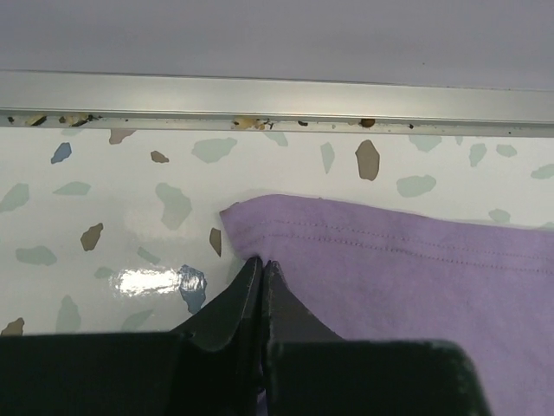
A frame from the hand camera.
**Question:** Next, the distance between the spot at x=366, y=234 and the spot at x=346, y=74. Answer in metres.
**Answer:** 0.093

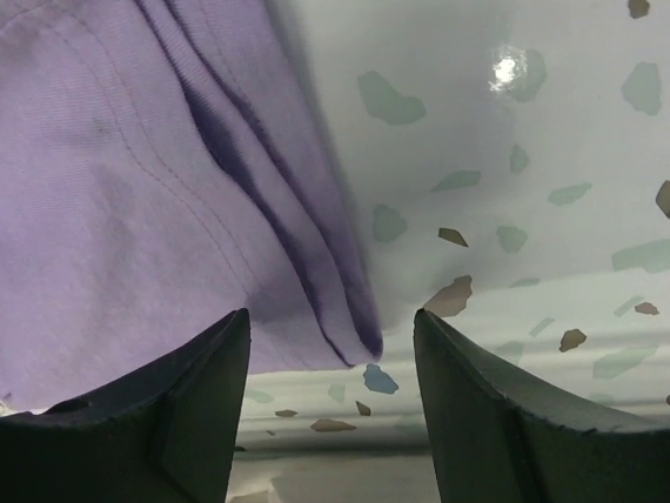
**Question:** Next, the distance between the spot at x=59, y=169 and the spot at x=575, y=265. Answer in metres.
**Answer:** 0.154

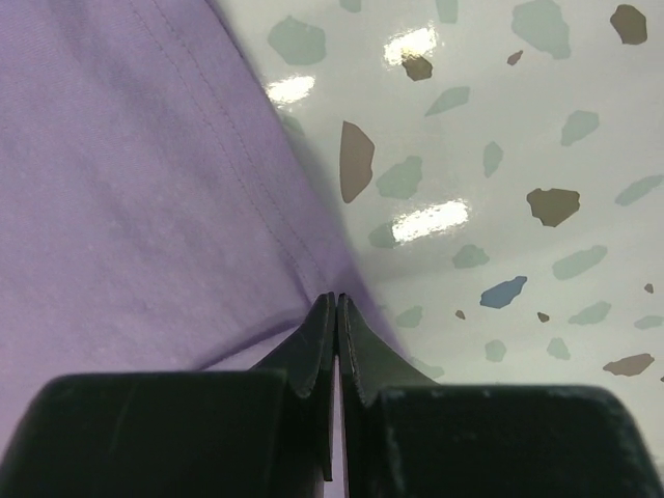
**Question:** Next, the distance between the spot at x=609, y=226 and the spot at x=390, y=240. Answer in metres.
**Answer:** 0.082

